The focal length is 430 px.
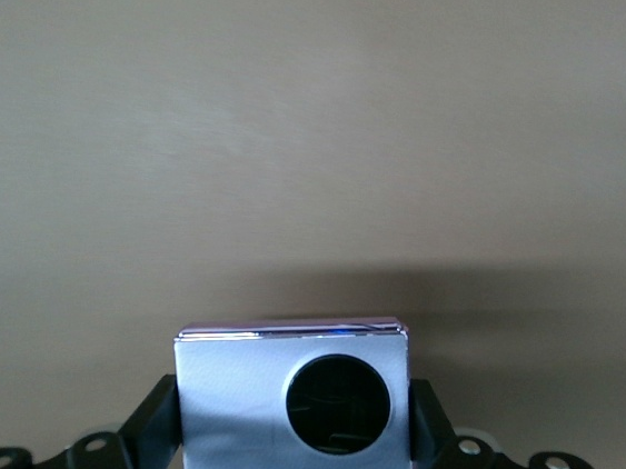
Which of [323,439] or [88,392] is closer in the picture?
[323,439]

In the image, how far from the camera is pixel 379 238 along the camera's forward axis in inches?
8.06

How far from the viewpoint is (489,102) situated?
0.653 ft

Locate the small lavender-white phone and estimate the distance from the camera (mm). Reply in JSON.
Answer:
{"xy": [244, 403], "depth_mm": 141}

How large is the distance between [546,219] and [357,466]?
5.57 inches

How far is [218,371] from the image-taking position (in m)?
0.141

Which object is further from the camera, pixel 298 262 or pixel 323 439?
pixel 298 262

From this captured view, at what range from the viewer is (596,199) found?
0.657 ft

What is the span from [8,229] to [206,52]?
12.8 cm

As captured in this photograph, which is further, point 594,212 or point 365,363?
point 594,212

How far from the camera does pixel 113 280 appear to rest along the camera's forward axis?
21.0 centimetres

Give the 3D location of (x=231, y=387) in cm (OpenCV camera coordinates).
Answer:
(-2.6, 5.0, 14.1)

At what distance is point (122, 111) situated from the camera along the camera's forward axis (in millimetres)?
205

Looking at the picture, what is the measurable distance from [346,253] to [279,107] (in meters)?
0.076

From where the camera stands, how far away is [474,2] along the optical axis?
0.645ft

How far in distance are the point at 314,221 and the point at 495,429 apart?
134mm

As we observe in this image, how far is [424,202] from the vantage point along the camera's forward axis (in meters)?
0.203

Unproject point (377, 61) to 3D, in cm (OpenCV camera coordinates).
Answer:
(3.0, -8.1, 20.0)
